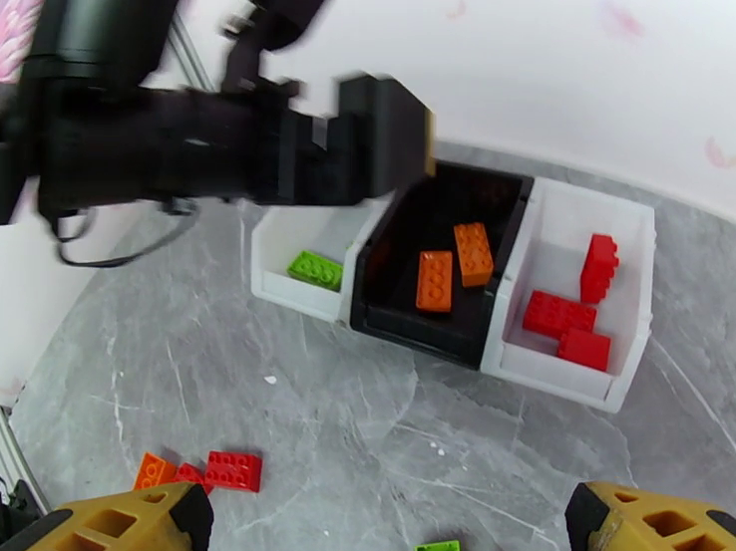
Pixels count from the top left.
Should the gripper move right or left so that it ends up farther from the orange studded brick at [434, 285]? left
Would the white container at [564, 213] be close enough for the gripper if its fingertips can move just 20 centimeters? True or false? False.
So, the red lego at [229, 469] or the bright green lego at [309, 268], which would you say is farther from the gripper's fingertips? bright green lego
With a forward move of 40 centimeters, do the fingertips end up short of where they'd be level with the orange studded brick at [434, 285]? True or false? False.
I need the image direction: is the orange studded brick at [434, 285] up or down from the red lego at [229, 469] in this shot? up
